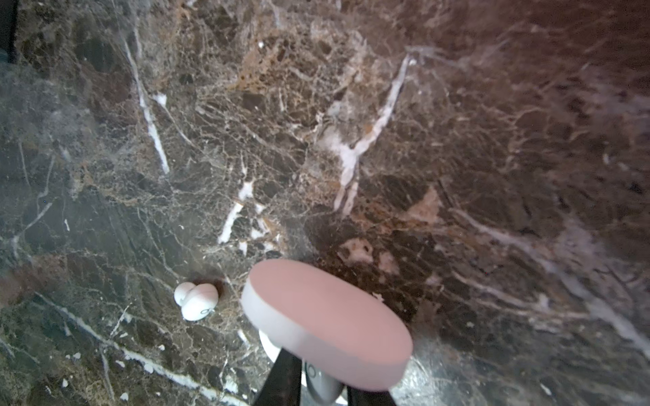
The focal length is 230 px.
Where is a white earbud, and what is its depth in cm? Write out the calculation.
Pixel: (197, 299)
Edge pixels: (196, 285), (196, 320)
Size in the image = 320 - 285 = 35 px
Actual size ≈ 1.8 cm
Depth = focal length × actual size / size in the image = 230 × 1.8 / 35 = 11.8 cm
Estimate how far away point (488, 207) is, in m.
0.09
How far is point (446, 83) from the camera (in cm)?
9.5
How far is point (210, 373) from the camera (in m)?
0.14
